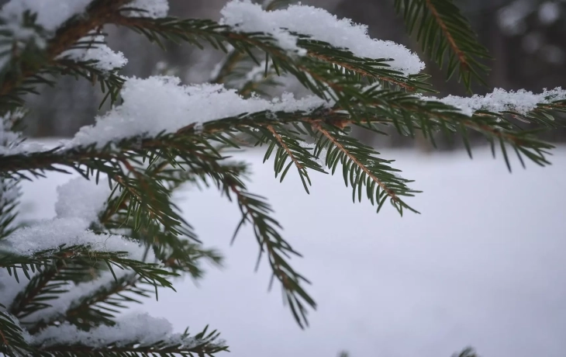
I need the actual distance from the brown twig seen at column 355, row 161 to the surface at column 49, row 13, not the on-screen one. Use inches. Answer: Roughly 6 in.
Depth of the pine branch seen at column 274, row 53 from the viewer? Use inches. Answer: Estimated at 8 in.
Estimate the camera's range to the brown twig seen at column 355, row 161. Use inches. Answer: Depth: 11 in.
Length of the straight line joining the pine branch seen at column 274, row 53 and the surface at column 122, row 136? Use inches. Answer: roughly 3 in
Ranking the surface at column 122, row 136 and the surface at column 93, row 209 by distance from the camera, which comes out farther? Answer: I think the surface at column 93, row 209.
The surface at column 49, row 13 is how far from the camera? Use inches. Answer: Somewhere near 8 in.
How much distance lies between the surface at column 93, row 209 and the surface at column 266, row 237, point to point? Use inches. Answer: Looks like 7 in.
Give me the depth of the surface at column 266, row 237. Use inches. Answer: 8 in or so.
